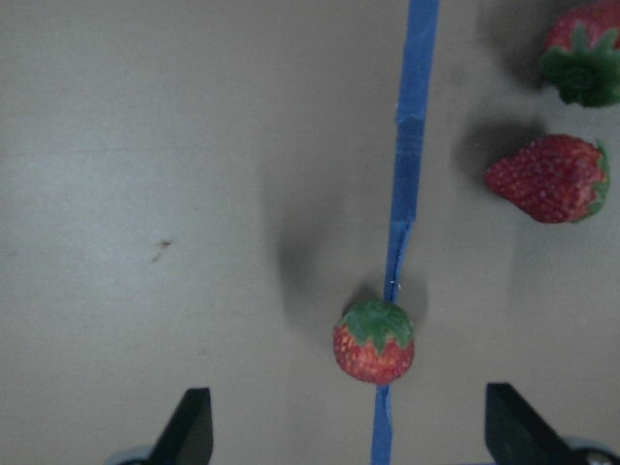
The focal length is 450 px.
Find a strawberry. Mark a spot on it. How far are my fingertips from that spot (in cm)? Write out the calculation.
Where the fingertips would meet: pixel (345, 396), depth ≈ 16.0 cm
Strawberry: pixel (373, 334), depth ≈ 16.6 cm
Ahead = object depth - fingertip depth = 16.6 - 16.0 = 0.6 cm
Right of the fingertips ≈ 1.1 cm
Down from the fingertips ≈ -2.1 cm
Distance = √(ahead² + right² + down²) = √(0.6² + 1.1² + (-2.1)²) = 2.4 cm
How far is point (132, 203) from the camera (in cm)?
16.8
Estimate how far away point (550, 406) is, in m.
0.215
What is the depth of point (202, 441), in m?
0.135
